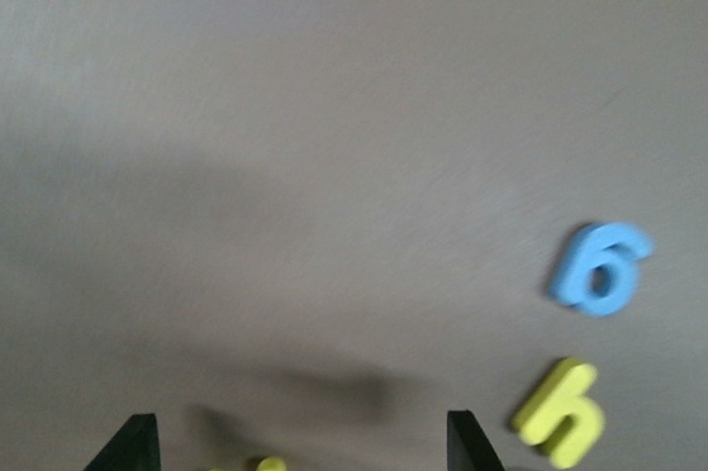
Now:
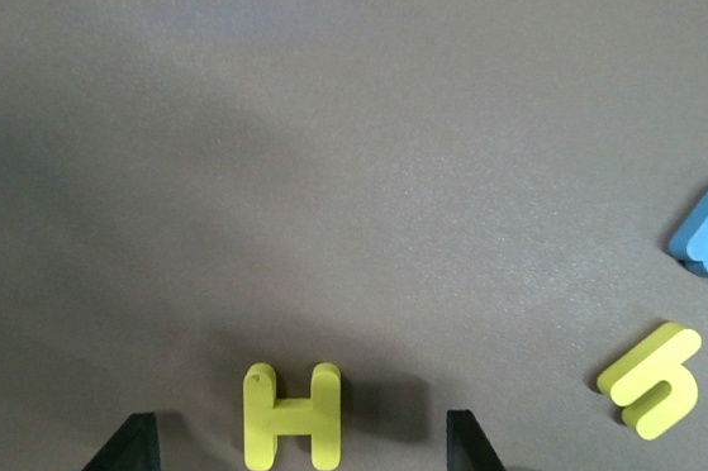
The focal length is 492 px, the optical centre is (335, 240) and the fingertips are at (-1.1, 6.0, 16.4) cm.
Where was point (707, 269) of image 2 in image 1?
[587, 306]
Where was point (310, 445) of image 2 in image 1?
out of view
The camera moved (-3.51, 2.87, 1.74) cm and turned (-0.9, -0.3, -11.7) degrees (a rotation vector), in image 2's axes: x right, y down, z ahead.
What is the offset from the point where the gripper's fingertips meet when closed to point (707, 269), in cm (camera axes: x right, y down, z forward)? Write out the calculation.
In image 1: (587, 306)
Lens distortion: small
Corrected for the turn = (587, 306) rotated by (0.9, 0.3, 11.7) degrees = (572, 348)
Disparity in x = 572 − 707 = -135 px
Pixels from centre = 572 − 335 = 237 px
Depth = (focal length × move right − pixels from centre × move ahead) / disparity = (492 × (-3.51) − 237 × 1.74) / (-135) = (-1726.92 − 412.38) / (-135) = -2139.3 / (-135) = 15.8 cm
Right of the camera ≈ 12.1 cm
Down from the camera ≈ 0.9 cm
From the fingertips = (right, down, depth) − fingertips = (12.1, 0.9, 15.8) − (-1.1, 6.0, 16.4) = (13.2, -5.1, -0.6) cm
Between the fingers? no
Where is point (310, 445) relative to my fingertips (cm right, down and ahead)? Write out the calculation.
In image 1: out of view, so can't triangulate
Estimated depth ≈ 15.2 cm
Right of the camera = (x − centre x) × depth / focal length = (310 − 335) × 15.2 / 492 = -0.8 cm
Down from the camera = (y − centre y) × depth / focal length = (445 − 240) × 15.2 / 492 = 6.3 cm
From the fingertips = (right, down, depth) − fingertips = (-0.8, 6.3, 15.2) − (-1.1, 6.0, 16.4) = (0.3, 0.3, -1.2) cm
Between the fingers? yes
